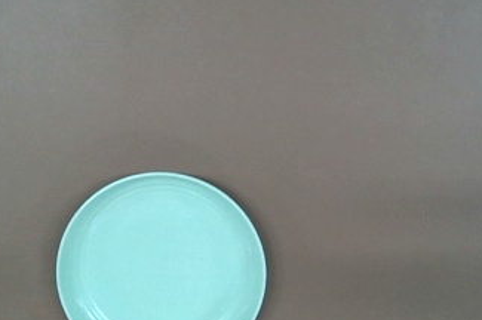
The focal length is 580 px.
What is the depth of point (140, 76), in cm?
54.4
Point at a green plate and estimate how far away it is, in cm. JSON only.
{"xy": [163, 270], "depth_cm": 56.3}
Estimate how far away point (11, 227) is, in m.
0.56
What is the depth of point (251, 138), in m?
0.55
